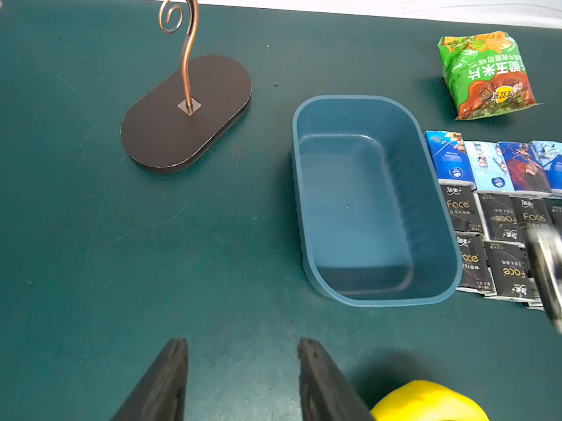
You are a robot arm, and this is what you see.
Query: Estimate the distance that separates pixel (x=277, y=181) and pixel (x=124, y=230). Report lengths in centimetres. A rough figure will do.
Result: Close to 21 centimetres.
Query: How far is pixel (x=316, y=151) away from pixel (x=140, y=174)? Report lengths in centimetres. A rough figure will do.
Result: approx 25 centimetres
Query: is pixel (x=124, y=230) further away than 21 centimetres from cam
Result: Yes
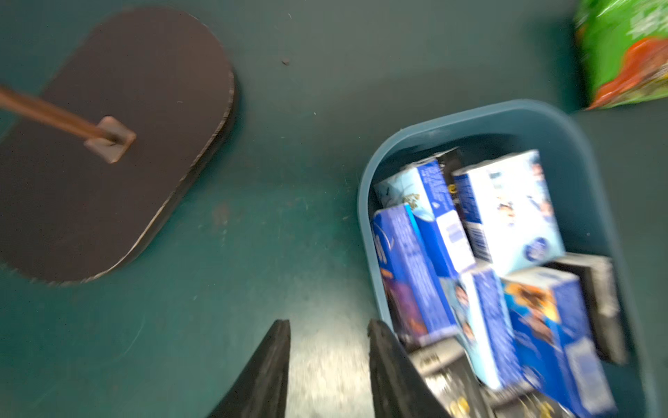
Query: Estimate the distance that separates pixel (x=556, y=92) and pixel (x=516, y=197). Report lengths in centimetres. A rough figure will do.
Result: Close to 15 centimetres.
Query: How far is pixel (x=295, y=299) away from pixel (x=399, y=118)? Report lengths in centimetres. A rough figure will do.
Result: approx 17 centimetres
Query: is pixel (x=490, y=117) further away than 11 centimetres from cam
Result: Yes
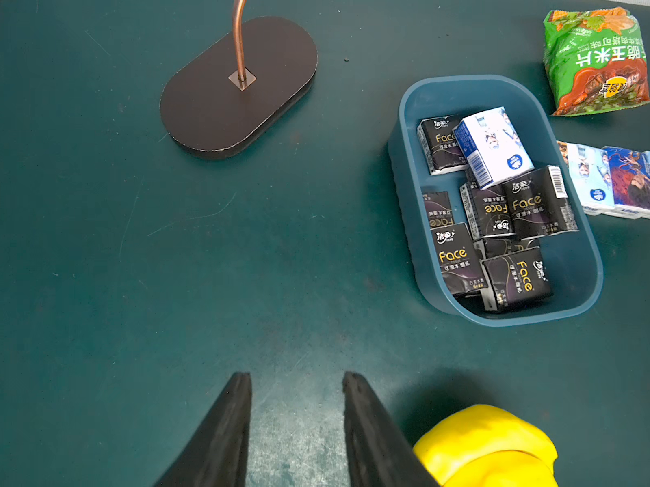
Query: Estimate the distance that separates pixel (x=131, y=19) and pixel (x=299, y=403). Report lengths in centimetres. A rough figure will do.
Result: Close to 49 centimetres.
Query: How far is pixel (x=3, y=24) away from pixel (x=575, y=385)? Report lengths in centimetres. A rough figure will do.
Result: approx 78 centimetres
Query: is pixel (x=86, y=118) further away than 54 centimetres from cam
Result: No
